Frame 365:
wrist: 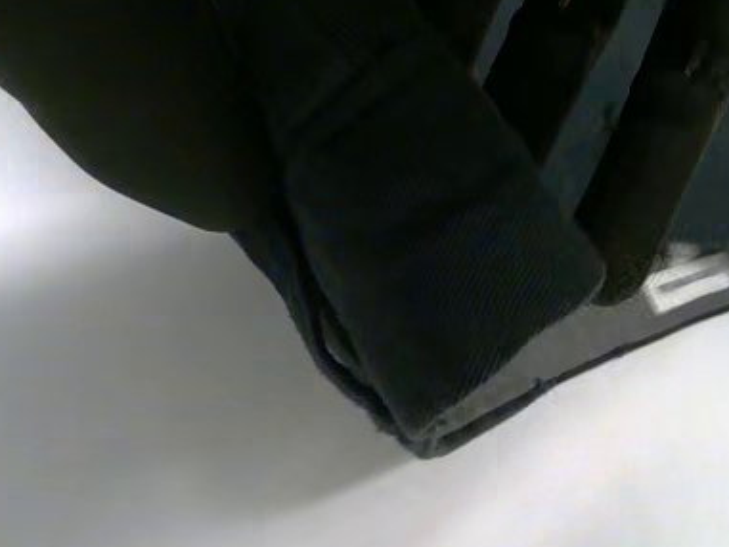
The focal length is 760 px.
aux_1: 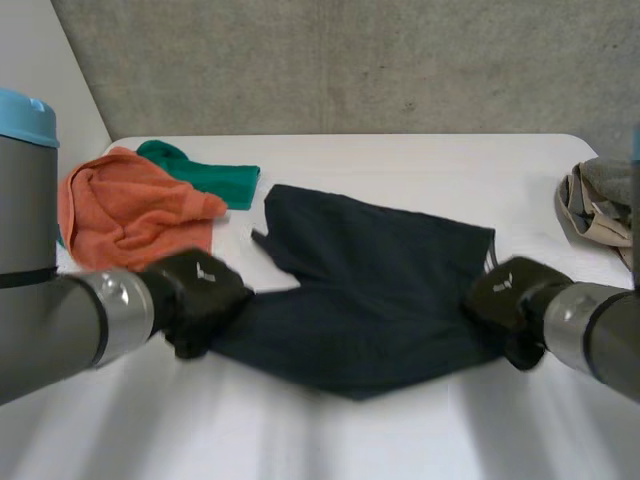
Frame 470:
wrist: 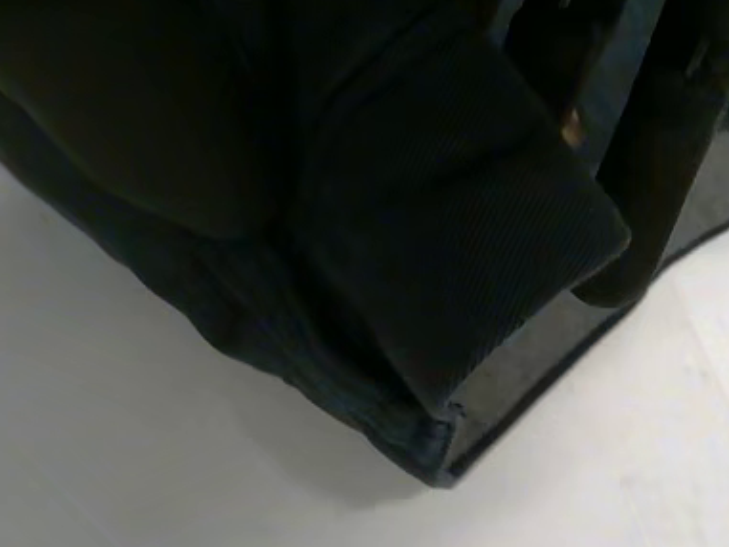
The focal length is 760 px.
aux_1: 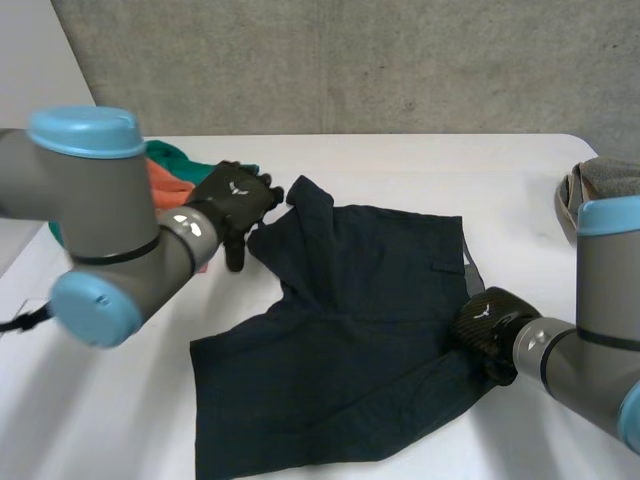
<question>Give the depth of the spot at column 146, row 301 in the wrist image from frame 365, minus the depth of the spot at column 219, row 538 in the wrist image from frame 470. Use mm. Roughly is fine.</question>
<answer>86 millimetres.</answer>
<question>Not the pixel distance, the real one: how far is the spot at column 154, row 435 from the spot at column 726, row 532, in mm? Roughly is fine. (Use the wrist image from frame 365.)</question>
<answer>230 millimetres.</answer>
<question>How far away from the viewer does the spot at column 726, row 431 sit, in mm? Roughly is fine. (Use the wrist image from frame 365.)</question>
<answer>319 millimetres.</answer>
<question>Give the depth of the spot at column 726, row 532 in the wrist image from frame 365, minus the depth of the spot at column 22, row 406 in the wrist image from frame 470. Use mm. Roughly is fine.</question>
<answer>163 millimetres.</answer>
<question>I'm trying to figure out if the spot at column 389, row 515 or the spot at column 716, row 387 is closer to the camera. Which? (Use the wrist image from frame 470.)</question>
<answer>The spot at column 389, row 515.</answer>
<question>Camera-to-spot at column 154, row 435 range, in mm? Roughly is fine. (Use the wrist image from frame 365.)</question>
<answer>221 millimetres.</answer>
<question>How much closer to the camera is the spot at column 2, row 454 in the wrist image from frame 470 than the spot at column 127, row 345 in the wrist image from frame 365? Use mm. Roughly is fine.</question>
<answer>90 millimetres.</answer>
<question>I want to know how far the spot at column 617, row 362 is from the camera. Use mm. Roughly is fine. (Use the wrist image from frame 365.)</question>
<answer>305 millimetres.</answer>
